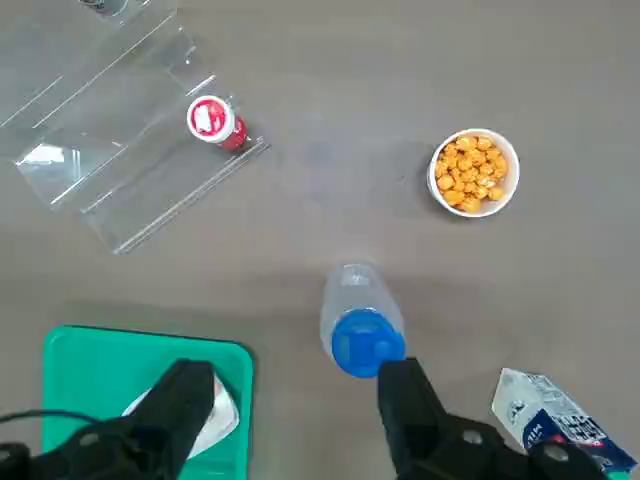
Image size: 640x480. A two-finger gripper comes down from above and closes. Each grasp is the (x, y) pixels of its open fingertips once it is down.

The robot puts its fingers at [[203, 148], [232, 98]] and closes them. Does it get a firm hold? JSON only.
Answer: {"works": true}

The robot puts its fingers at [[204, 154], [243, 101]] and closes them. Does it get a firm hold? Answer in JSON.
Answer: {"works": true}

